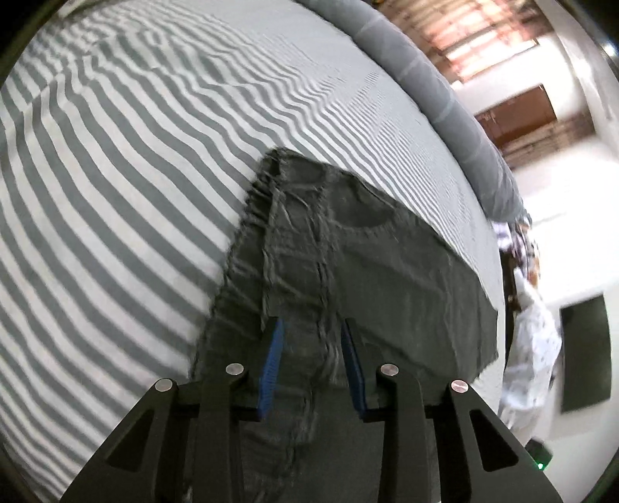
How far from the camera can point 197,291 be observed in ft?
0.376

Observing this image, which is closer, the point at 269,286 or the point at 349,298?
the point at 269,286

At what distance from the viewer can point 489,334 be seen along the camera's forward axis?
0.472 m

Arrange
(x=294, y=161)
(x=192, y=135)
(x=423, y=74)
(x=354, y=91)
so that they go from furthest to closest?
(x=423, y=74) > (x=354, y=91) > (x=294, y=161) > (x=192, y=135)

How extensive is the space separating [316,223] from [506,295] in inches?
78.45

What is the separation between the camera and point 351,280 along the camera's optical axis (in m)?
0.186

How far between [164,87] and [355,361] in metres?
0.214

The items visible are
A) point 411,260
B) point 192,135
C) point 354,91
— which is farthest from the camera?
point 354,91

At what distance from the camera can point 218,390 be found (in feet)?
0.198

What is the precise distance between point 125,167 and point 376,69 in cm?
67.6

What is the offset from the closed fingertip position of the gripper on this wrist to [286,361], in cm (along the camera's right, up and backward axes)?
(-1.3, -2.6, -0.5)

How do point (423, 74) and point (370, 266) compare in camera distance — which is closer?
point (370, 266)

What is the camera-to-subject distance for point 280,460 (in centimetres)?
11.1

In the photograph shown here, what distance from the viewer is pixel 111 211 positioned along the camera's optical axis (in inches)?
3.61

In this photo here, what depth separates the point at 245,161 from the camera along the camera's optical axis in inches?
6.03

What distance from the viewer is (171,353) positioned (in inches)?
3.86

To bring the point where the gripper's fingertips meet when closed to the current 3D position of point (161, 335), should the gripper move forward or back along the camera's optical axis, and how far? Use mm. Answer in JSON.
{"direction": "back", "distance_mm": 33}

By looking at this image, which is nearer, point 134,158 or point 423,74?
point 134,158

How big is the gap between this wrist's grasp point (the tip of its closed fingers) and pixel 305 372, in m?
0.037

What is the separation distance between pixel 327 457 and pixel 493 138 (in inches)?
154.30

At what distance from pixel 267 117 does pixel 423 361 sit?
0.951 feet

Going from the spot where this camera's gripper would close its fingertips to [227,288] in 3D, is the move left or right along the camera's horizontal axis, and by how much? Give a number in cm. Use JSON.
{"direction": "left", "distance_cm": 4.5}

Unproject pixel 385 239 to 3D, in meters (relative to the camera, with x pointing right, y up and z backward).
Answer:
(0.077, 0.023, -0.231)

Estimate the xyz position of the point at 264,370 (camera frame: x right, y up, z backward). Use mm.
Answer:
(-15, -37, -75)

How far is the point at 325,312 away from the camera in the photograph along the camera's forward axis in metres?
0.163

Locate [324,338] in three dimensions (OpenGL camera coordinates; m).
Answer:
(0.010, -0.051, -0.155)

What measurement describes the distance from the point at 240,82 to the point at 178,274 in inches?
7.08
